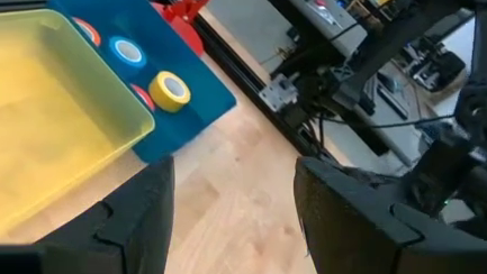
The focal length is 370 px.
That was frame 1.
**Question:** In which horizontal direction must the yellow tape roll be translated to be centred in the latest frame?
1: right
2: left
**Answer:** 1: right

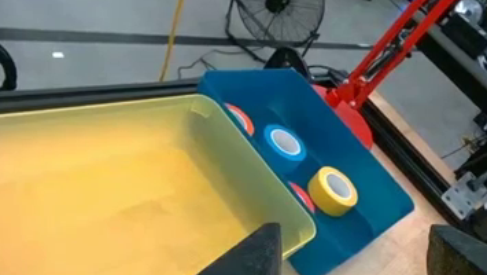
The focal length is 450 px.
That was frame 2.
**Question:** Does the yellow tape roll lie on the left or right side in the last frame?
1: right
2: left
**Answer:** 1: right

